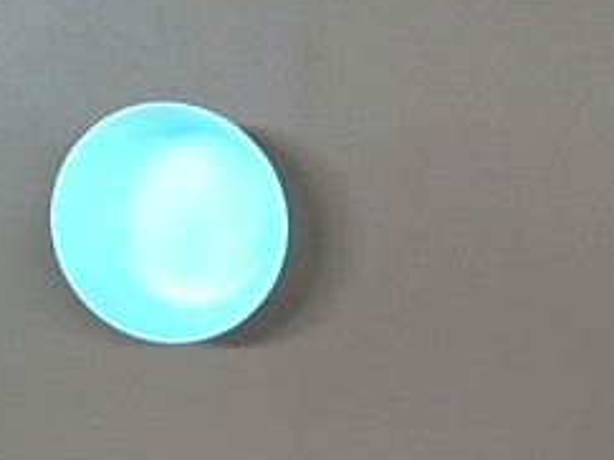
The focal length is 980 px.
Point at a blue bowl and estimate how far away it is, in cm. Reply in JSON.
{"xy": [168, 216], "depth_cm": 52.4}
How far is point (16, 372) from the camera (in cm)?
54.4
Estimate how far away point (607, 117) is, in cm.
51.3
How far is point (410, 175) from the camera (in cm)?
52.1
